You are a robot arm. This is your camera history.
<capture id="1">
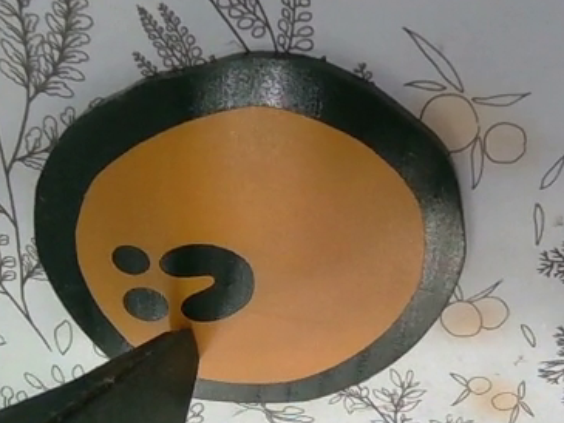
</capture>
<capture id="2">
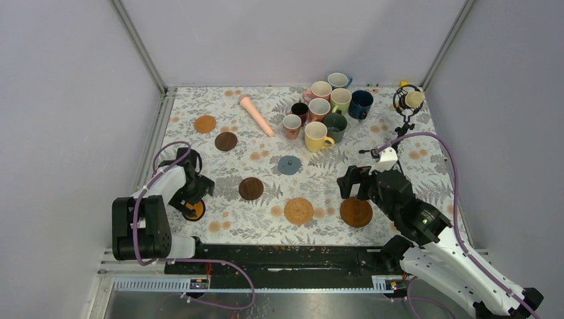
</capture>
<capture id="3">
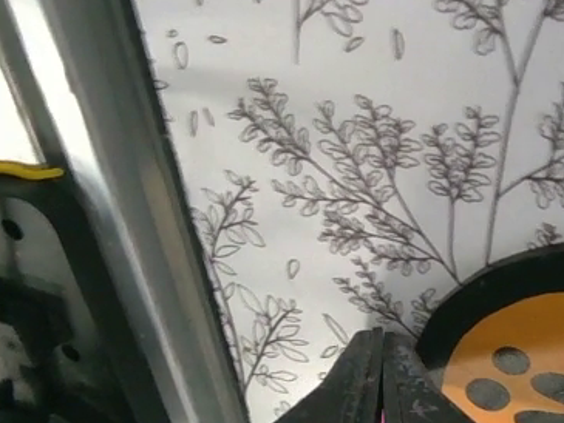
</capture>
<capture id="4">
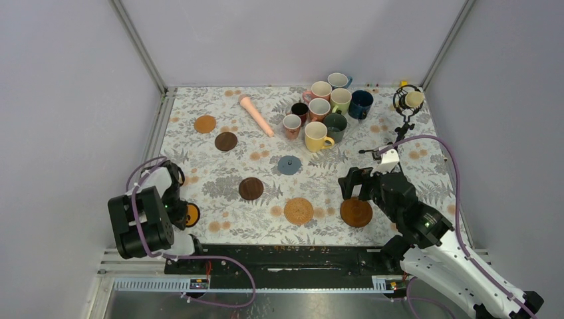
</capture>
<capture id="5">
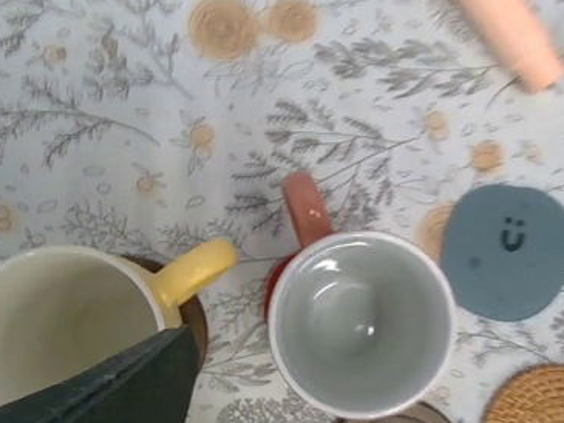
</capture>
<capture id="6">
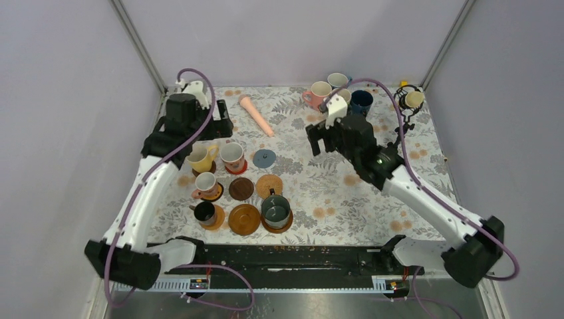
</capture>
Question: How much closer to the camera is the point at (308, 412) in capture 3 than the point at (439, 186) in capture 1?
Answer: 1.2 inches

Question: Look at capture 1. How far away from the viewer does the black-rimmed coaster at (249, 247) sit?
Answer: 5.4 inches

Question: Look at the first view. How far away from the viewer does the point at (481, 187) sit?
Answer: 4.8 inches

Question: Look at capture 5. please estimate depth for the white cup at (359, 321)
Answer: 15.1 inches

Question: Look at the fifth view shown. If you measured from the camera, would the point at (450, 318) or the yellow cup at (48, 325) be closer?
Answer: the point at (450, 318)

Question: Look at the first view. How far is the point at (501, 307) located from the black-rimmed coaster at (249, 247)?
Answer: 2.2 inches

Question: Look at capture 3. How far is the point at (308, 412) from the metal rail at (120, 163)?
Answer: 3.4 inches

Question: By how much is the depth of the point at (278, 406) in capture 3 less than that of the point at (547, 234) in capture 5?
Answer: 8.3 inches

